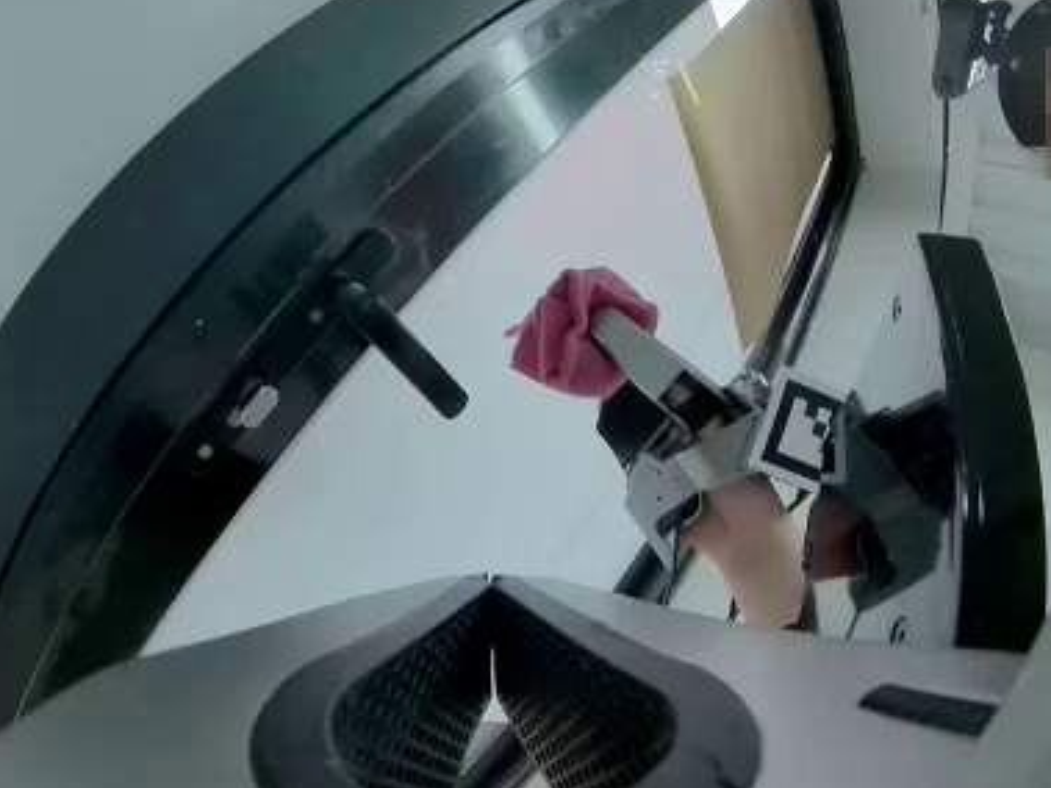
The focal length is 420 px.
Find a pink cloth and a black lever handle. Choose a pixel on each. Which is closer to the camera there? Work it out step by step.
Pink cloth: at (553, 348), depth ≈ 29.7 cm
Black lever handle: at (364, 309), depth ≈ 25.0 cm
Depths: 25.0 < 29.7
Answer: black lever handle
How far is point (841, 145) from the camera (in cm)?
117.9
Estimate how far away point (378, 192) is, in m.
0.250
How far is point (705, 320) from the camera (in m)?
0.816
